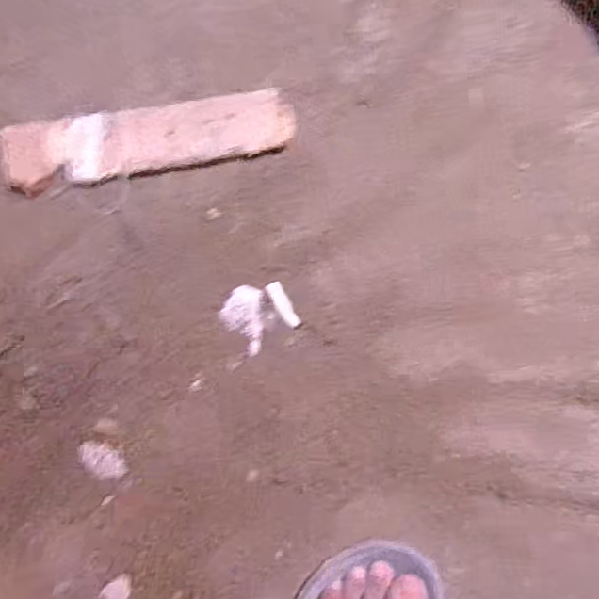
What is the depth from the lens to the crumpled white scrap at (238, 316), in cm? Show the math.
Opposite edges: (248, 285), (250, 356)
Real span across the line of sight ≈ 6.3 cm
Span in pixels = √((250 - 248)² + (356 - 285)²) = 71 px
Focal length ≈ 550 px
Distance = focal length · real span / span in pixels = 550 · 6.3 / 71 = 48.8 cm
